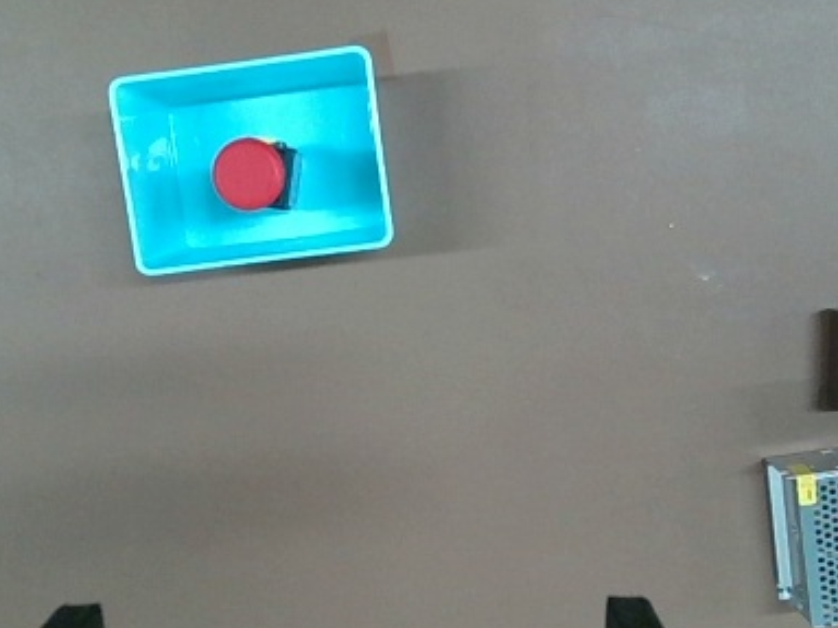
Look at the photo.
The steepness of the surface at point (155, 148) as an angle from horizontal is 84 degrees.
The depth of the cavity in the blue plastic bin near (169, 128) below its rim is 6.9cm.
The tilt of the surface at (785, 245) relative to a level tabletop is 0 degrees.
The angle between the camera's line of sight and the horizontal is 82 degrees.
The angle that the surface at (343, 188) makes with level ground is 1 degree.
